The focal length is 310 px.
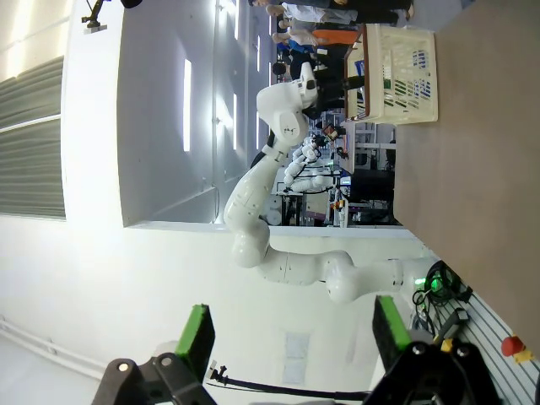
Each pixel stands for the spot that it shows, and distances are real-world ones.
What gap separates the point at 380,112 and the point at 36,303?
281.2cm

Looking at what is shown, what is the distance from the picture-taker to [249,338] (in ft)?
5.371

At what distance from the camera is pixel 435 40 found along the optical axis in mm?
586

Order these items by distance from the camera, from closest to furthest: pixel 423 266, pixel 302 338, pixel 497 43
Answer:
pixel 497 43
pixel 423 266
pixel 302 338

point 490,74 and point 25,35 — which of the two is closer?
point 490,74

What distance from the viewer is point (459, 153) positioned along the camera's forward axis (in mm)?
577

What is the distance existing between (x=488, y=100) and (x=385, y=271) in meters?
0.585

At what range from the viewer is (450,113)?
1.966 ft

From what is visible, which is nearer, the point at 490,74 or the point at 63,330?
the point at 490,74

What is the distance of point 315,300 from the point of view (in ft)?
5.023

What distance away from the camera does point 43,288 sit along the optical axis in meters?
2.008

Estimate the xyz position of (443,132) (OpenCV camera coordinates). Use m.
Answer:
(0.445, -0.195, 0.646)

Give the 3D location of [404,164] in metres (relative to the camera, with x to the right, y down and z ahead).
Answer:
(0.475, -0.158, 0.941)

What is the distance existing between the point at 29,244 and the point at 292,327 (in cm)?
213.5

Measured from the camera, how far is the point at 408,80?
0.615 meters

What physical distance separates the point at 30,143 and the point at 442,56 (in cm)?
270.6

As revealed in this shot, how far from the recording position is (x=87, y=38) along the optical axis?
5.593 feet

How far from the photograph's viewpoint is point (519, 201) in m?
0.362

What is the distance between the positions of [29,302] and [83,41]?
220.8cm

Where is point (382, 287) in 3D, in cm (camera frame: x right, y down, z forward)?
(36.6, 23.0, 86.4)

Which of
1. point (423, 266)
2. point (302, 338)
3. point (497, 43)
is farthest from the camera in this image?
point (302, 338)

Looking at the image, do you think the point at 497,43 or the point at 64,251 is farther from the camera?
the point at 64,251

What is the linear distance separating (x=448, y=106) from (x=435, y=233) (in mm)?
320
